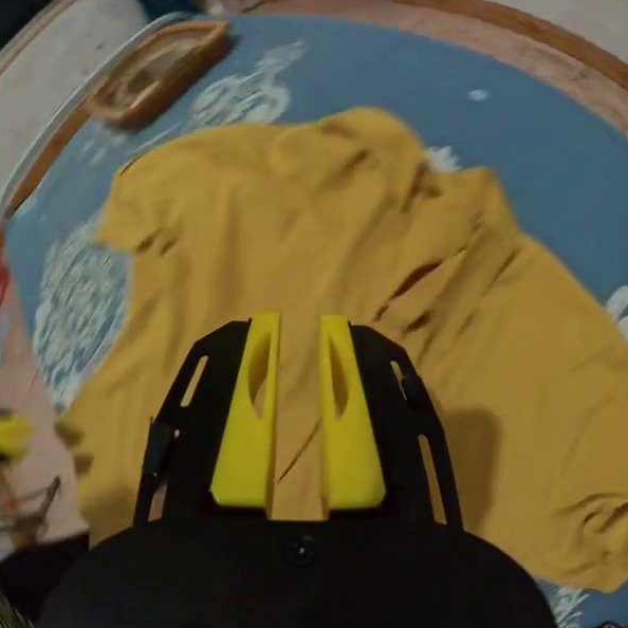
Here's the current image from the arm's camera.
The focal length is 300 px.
| further back: the surface at (440, 77) or the surface at (107, 114) | The surface at (107, 114). |
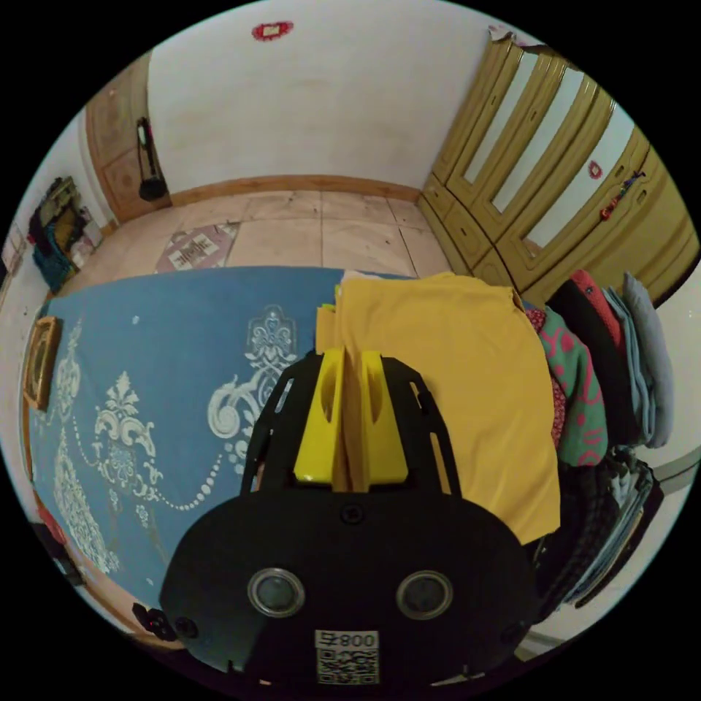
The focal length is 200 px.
| further back: the surface at (272, 295) or the surface at (268, 258) | The surface at (268, 258). |
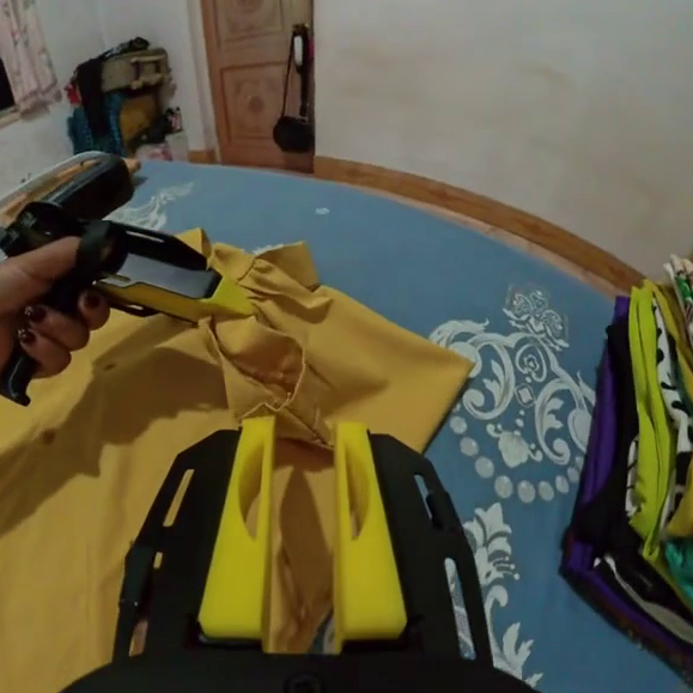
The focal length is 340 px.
| further back: the surface at (250, 151) or the surface at (578, 260) | The surface at (250, 151). |
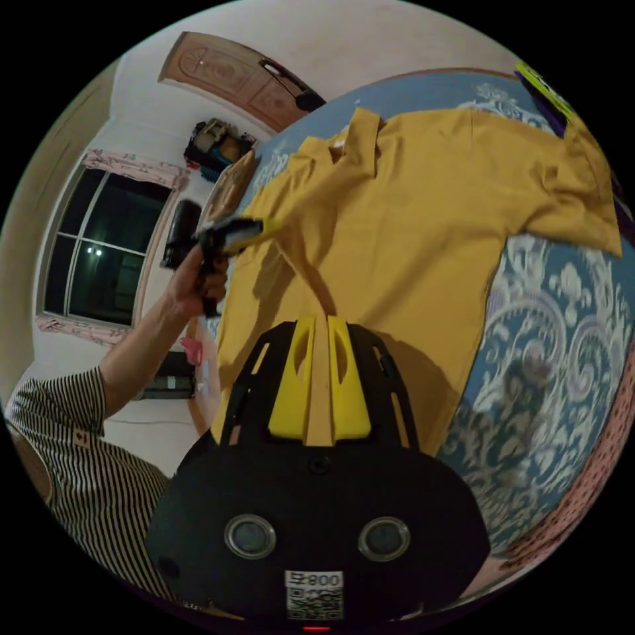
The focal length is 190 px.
| further back: the surface at (188, 425) or the surface at (451, 409) | The surface at (188, 425). |
